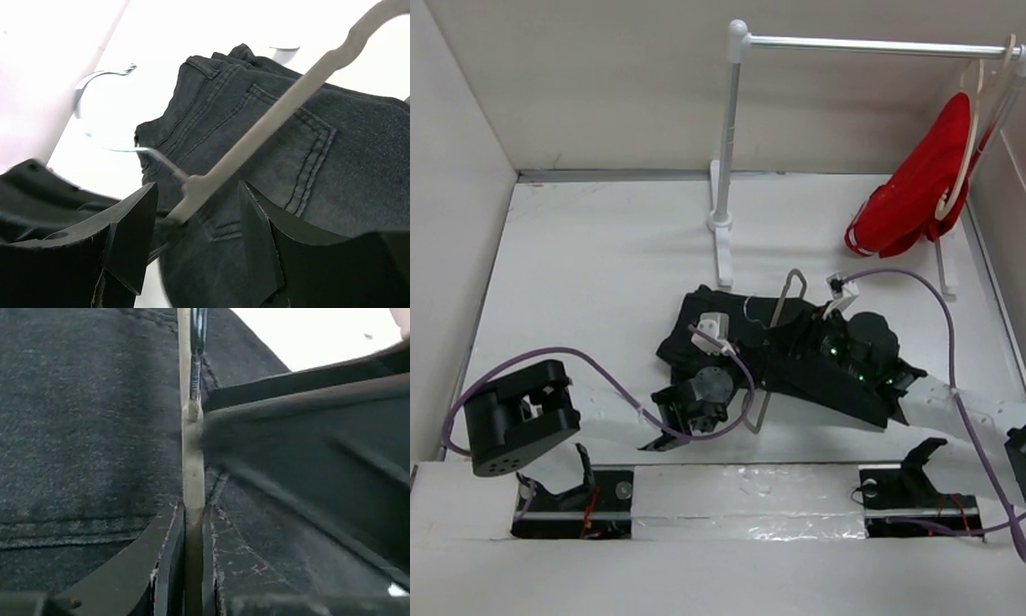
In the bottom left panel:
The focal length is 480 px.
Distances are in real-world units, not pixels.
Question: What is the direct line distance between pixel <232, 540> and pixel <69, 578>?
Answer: Best guess: 115 mm.

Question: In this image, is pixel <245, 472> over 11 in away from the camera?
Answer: nope

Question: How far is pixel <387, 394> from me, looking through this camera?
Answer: Somewhere near 119 mm.

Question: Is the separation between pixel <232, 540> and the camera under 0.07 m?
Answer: nope

